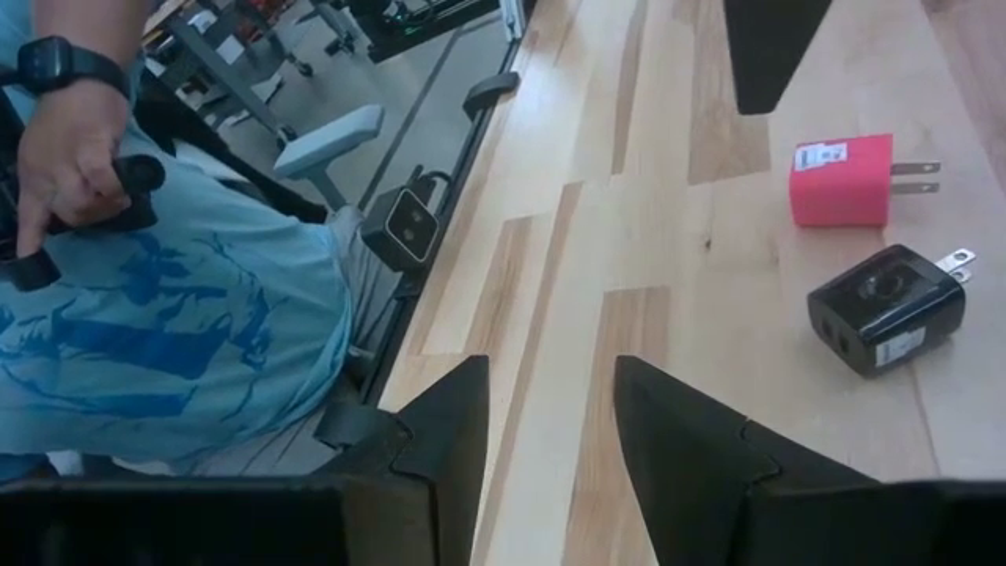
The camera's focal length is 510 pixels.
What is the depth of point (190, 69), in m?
2.936
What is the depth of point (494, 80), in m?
0.511
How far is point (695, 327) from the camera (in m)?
0.252
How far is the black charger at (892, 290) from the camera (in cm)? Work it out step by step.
Real size ~ 3.9 cm
Edge pixels: (875, 255), (923, 350)
Size in the image = sqrt((923 - 875)**2 + (350 - 255)**2) = 106 px
Depth = focal length * real size / size in the image = 510 * 3.9 / 106 = 18.8 cm
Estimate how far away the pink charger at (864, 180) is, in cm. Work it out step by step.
Real size ~ 4.2 cm
Edge pixels: (864, 135), (864, 227)
Size in the image = 227 - 135 = 92 px
Depth = focal length * real size / size in the image = 510 * 4.2 / 92 = 23.3 cm
